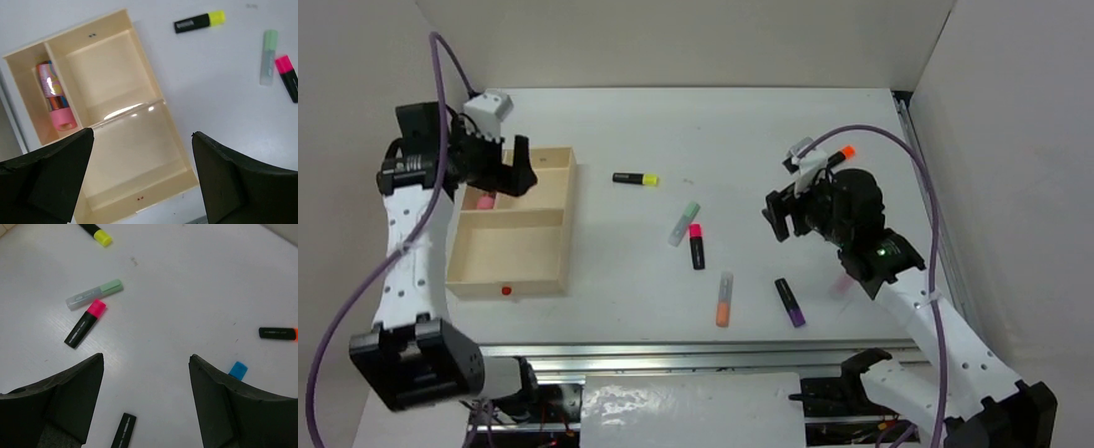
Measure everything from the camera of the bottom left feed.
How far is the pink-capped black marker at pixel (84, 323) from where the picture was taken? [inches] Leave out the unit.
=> 14.1
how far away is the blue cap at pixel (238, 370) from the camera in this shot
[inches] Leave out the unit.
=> 14.0
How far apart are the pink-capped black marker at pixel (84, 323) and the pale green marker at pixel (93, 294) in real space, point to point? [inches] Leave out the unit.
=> 2.5
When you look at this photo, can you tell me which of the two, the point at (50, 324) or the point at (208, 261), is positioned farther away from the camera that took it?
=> point at (208, 261)
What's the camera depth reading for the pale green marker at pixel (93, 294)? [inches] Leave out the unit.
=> 14.9
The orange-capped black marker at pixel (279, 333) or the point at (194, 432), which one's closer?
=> point at (194, 432)
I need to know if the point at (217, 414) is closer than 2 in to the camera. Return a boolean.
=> False
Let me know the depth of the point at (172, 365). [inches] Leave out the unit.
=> 14.3
